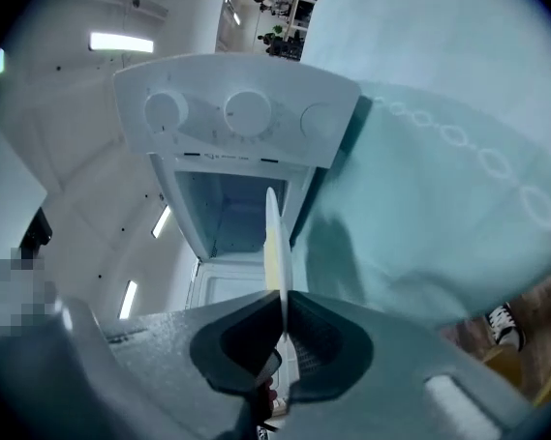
Relative to the camera, the spot at (260,87) sits at a depth of 9.1 cm.
From the look of it, the spot at (215,149) is 13.2 cm from the camera.
The spot at (212,126) sits 11.3 cm from the camera.
The z-distance from the camera to the spot at (165,135) is 11.2 cm.
The spot at (384,228) sits 9.0 cm from the camera.
From the look of it, the spot at (383,250) is 8.9 cm from the camera.
The camera sees the spot at (380,171) at a depth of 9.6 cm.
